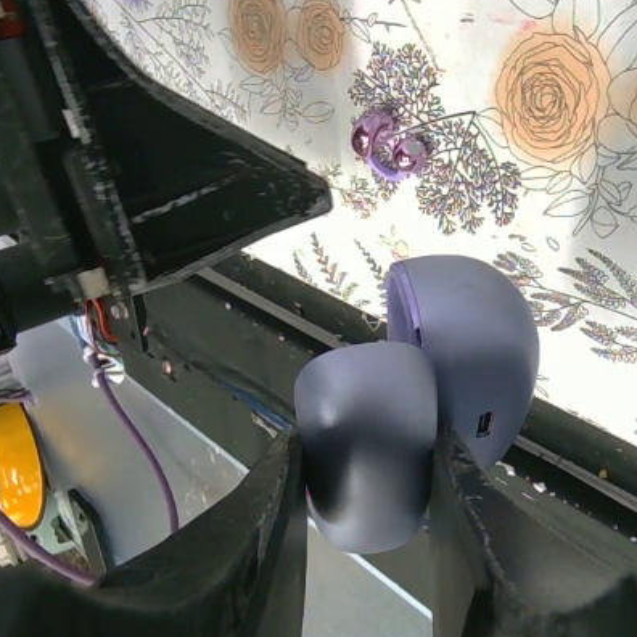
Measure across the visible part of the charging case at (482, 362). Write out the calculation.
Real size ≈ 4.0 cm
Edge pixels: (418, 258), (520, 424)
Size in the image = √((520 - 418)² + (424 - 258)²) = 195 px
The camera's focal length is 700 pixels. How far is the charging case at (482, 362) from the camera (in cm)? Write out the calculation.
Distance = focal length · real size / size in the image = 700 · 4.0 / 195 = 14.4 cm
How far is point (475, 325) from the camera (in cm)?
13.1
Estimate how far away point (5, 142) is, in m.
0.19
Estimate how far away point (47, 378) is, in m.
0.75
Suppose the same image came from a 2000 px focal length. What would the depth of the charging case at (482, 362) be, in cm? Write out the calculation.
Distance = focal length · real size / size in the image = 2000 · 4.0 / 195 = 41.0 cm
